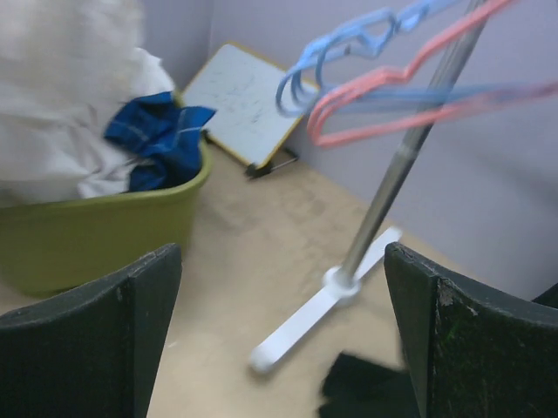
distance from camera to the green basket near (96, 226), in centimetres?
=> approximately 36 centimetres
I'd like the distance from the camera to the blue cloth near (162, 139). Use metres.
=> approximately 0.47 metres
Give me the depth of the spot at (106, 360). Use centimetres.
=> approximately 9 centimetres
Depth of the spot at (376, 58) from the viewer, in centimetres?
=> approximately 61 centimetres
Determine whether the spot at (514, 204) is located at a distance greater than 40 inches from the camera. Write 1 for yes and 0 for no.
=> 0
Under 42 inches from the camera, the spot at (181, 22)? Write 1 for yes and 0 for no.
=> 1
